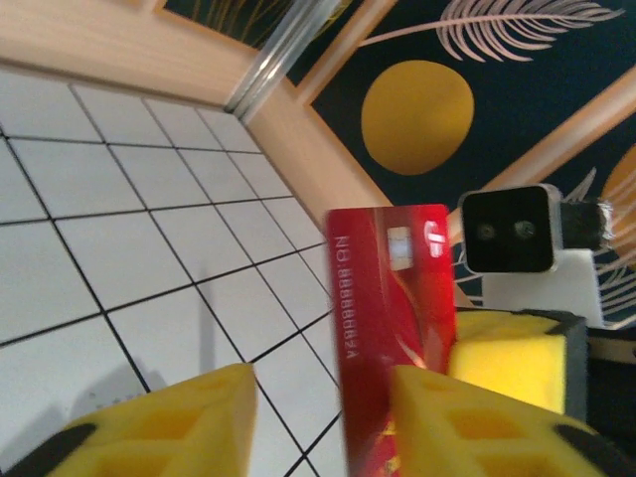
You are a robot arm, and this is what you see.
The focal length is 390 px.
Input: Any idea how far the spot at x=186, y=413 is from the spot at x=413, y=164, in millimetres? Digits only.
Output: 613
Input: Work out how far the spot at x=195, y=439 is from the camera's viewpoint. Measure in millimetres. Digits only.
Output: 60
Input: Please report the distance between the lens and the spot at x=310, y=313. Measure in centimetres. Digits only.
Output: 51.1
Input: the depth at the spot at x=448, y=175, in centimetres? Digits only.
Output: 61.1
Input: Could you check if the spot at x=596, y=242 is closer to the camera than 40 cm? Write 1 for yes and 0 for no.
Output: 1
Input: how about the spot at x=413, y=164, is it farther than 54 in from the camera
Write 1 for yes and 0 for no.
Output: 0
